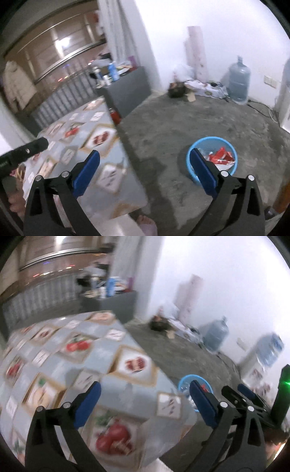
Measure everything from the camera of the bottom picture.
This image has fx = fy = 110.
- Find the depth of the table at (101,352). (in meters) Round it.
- I'd say 0.32 m.
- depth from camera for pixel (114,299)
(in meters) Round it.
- That's 0.95 m.
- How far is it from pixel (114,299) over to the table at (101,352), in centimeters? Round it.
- Somewhere around 82 cm.
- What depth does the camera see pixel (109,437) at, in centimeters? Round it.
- 16 cm.
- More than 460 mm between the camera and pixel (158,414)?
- no
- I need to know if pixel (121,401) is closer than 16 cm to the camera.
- no
